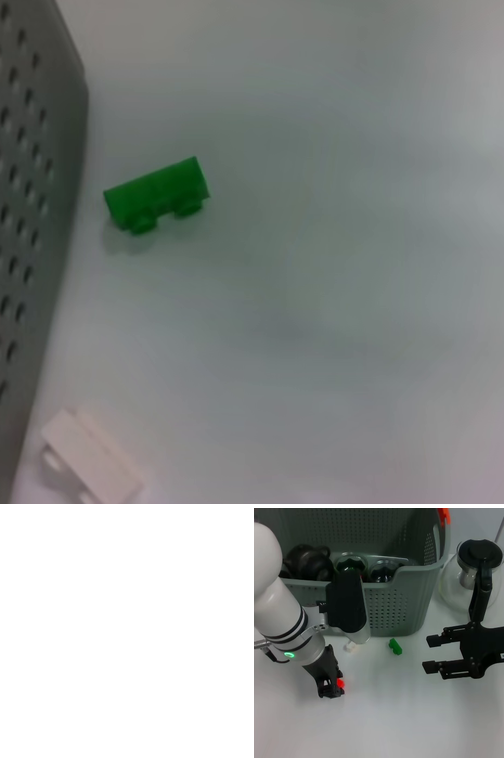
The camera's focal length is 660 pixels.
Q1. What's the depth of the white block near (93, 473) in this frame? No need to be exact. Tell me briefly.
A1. Roughly 186 mm from the viewpoint.

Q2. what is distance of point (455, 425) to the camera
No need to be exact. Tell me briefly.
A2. 199 mm, roughly.

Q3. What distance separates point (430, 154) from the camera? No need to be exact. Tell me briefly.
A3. Roughly 221 mm from the viewpoint.

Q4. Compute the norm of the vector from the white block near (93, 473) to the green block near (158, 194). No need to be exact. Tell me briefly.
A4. About 84 mm apart.

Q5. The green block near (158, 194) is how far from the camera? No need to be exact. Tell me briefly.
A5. Approximately 204 mm.

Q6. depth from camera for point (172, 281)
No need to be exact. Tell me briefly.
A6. Around 213 mm.

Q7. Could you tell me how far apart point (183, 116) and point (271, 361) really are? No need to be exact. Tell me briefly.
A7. Straight line: 89 mm.

